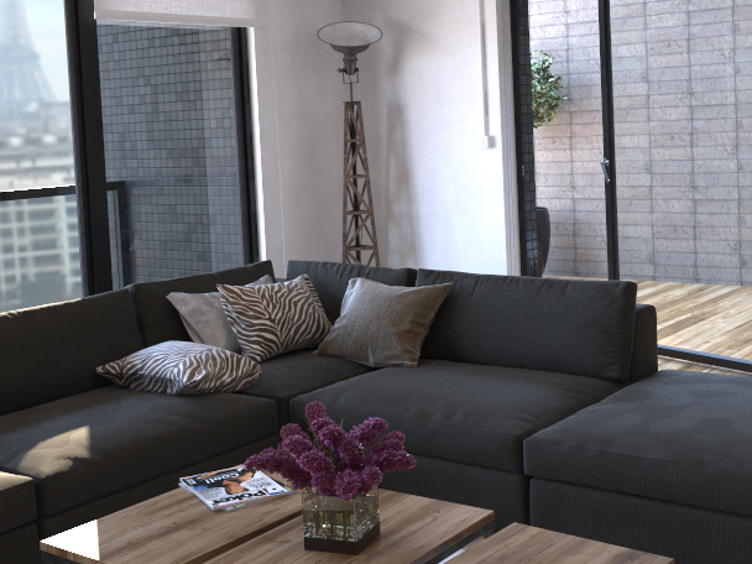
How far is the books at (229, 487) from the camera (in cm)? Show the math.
Opposite edges: (179, 480), (292, 490)
Physical size ≈ 29.7 cm
Size in the image = √((292 − 179)² + (490 − 480)²) = 113 px
Focal length ≈ 1100 px
Distance from the camera = focal length × physical size / size in the image = 1100 × 29.7 / 113 = 289.1 cm
